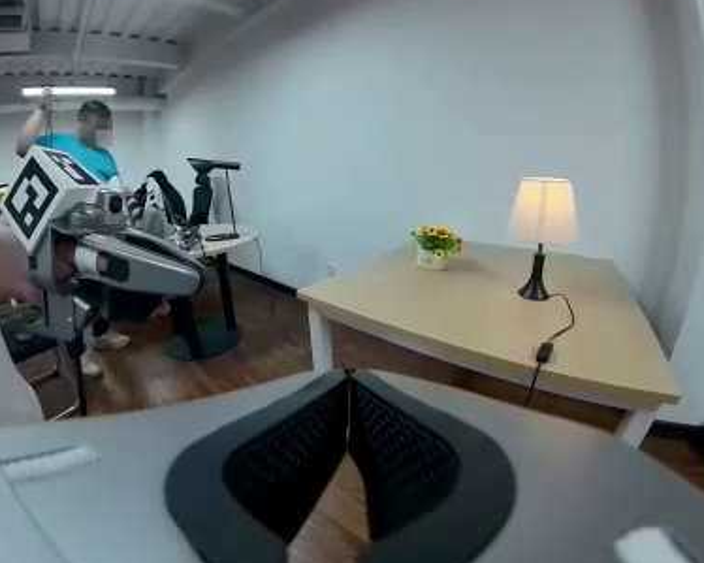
depth reading for the desk lamp at pixel (544, 223) ... 0.6 metres
depth reading for the spot at (432, 85) ... 1.2 metres
